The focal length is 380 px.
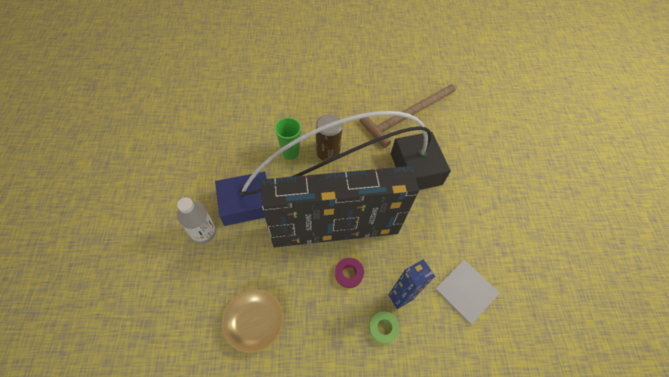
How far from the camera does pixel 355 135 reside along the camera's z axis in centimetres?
107.2

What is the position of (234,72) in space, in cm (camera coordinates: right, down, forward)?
(-31.2, -36.0, 117.2)

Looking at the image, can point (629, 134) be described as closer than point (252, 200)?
No

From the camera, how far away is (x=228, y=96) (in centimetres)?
112.2

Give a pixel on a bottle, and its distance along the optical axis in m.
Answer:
(195, 221), 0.805 m

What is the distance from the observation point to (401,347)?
2.629ft

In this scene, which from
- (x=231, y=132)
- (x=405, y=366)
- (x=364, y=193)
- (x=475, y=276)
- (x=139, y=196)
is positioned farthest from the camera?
(x=231, y=132)

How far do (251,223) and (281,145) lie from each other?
21.0 centimetres

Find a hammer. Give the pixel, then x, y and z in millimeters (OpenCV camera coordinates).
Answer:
(396, 120), at (177, -194, 1076)

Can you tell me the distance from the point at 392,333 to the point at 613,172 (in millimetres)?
780

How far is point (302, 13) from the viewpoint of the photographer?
132.2 centimetres

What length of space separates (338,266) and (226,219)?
0.285 metres

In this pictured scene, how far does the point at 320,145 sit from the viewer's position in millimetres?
968

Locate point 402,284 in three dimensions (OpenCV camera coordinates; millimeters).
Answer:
(133, 187, 735)

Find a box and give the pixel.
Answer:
[337, 205]

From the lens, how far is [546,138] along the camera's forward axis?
1096 millimetres

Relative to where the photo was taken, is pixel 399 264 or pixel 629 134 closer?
pixel 399 264

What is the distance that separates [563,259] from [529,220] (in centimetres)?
11.8

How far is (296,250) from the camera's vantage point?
89.7cm

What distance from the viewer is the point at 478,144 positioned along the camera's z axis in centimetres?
107.3
